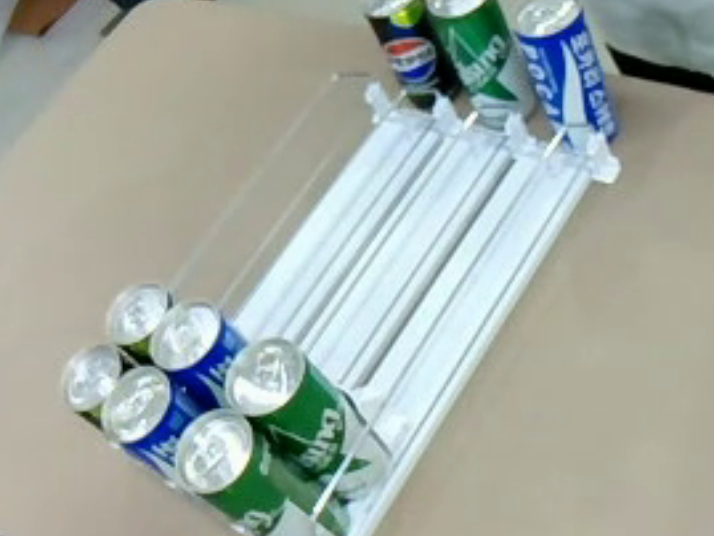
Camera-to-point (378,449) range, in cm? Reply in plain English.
The depth is 63.1 centimeters.
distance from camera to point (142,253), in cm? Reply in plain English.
Somewhere near 90.1 centimeters.
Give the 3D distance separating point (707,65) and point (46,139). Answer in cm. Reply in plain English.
Approximately 76.6 centimeters.
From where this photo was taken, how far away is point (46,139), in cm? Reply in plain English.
Depth: 110.7 centimeters.
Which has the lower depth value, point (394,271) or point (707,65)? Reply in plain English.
I'd say point (394,271).
